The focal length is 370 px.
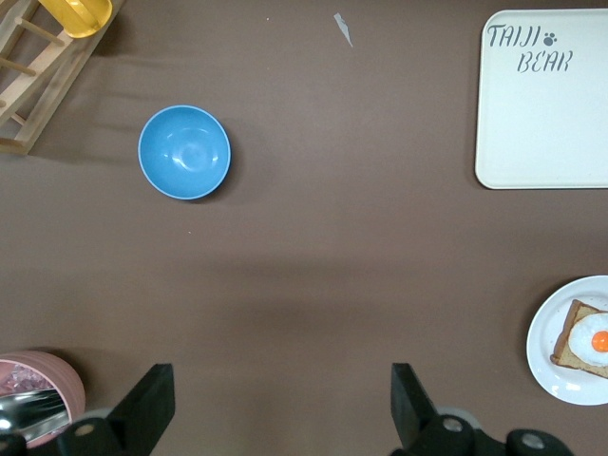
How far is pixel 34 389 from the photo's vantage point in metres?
0.59

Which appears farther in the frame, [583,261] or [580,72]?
[583,261]

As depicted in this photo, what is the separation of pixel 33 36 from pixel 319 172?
0.48 metres

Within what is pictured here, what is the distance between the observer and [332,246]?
1.976 feet

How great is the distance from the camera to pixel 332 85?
566 mm

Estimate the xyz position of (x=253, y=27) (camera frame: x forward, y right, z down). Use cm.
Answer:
(55.5, -8.2, -31.2)

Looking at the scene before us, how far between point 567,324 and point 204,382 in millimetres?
621

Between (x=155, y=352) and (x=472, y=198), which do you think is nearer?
(x=472, y=198)

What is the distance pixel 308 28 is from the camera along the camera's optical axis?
55.5cm

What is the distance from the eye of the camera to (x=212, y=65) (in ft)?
1.85

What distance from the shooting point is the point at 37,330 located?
62.6 centimetres

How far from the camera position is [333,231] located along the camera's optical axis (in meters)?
0.60

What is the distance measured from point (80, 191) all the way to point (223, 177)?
251mm

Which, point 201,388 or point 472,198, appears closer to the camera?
point 472,198

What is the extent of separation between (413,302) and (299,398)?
26.0 cm

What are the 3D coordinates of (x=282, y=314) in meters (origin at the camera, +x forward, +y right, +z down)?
(0.619, -0.041, 0.139)

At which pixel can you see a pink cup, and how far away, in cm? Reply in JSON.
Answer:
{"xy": [70, 382], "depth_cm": 57.7}

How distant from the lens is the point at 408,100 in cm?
56.9
